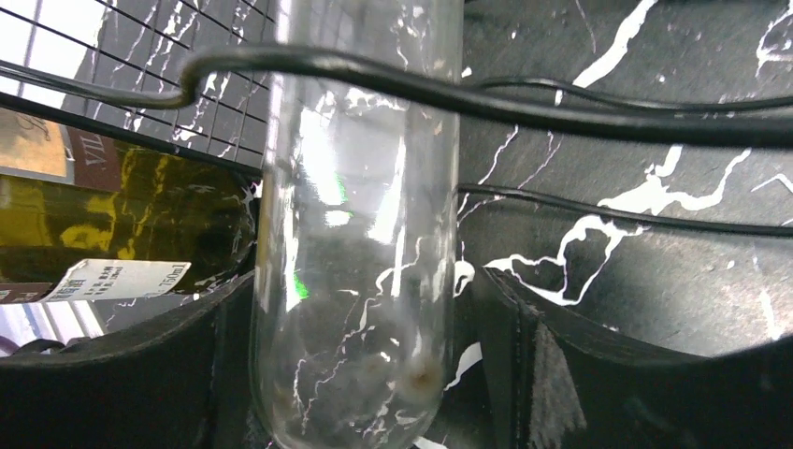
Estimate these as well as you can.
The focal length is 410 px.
1. Do you know how far the fingertips are from the wine bottle? Answer in a sentence.
I estimate 9.8 centimetres.
